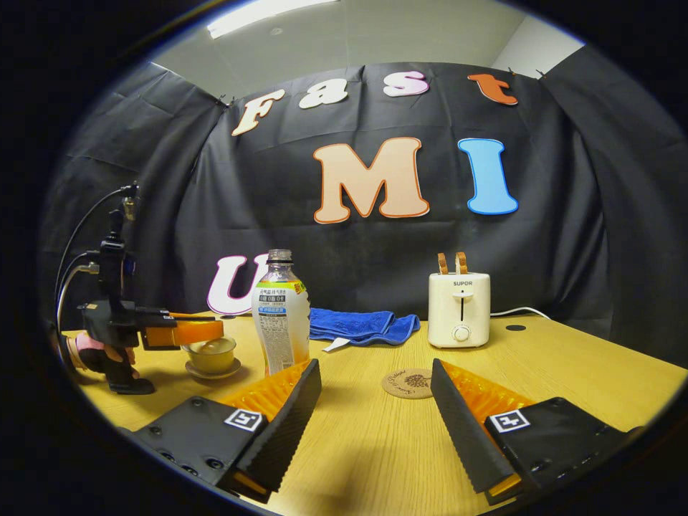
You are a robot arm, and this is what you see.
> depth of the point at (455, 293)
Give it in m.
It's roughly 0.387 m from the lens.
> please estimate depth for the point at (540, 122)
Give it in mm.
483 mm or so.
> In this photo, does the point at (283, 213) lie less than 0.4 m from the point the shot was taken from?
no
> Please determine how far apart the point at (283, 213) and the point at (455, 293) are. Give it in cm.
Somewhere around 68.9 cm.
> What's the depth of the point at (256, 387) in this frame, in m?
Estimated at 0.100 m.
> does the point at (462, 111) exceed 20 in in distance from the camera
yes
